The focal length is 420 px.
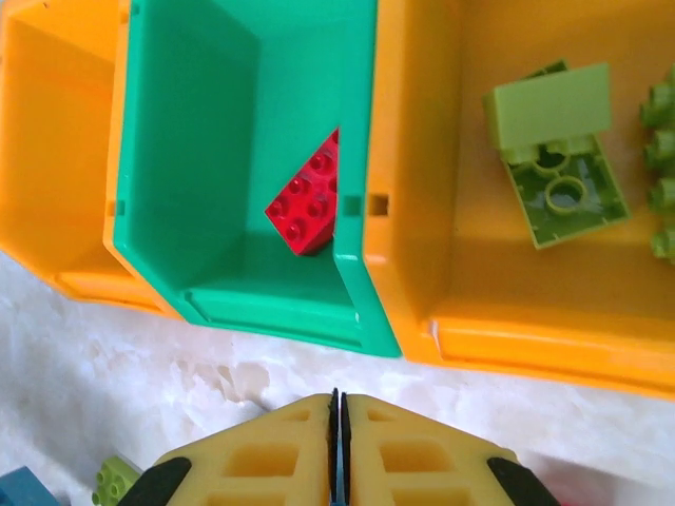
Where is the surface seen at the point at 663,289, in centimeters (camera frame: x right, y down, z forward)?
(12.1, 1.2, 15.2)

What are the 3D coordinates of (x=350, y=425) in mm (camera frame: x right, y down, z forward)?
(2, 30, 74)

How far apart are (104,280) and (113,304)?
0.075 ft

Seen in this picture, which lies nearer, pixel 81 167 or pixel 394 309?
pixel 394 309

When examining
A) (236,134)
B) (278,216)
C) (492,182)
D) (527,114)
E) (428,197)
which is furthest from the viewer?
(236,134)

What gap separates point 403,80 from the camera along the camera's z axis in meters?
0.123

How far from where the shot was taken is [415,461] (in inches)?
2.80

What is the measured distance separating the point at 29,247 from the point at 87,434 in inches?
6.30

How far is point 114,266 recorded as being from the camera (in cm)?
26.5

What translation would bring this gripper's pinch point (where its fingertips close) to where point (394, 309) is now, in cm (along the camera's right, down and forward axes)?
(1.9, -1.8, 4.8)

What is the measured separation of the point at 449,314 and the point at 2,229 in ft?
0.843

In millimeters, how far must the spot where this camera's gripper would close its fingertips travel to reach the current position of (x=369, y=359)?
119

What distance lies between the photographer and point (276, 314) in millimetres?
187

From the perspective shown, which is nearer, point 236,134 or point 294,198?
point 294,198

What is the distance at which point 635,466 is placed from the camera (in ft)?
0.517

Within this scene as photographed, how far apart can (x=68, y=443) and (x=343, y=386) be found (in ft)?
0.858

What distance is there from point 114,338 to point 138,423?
6.4 cm

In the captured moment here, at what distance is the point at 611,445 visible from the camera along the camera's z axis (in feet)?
0.529

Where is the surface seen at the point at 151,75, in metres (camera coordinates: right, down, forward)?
(-0.083, -0.082, 0.184)

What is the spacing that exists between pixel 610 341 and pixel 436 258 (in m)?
0.064

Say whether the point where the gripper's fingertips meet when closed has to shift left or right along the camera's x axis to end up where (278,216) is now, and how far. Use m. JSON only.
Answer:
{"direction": "left", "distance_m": 0.030}

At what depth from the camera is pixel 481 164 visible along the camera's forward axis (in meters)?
0.184

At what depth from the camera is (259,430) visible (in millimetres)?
72

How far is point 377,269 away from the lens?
12.7 cm

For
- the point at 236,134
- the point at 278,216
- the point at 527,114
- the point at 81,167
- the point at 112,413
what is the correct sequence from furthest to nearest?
the point at 112,413
the point at 81,167
the point at 236,134
the point at 278,216
the point at 527,114

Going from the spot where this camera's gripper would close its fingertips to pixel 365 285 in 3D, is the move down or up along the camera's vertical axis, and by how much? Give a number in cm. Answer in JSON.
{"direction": "up", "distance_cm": 2.6}
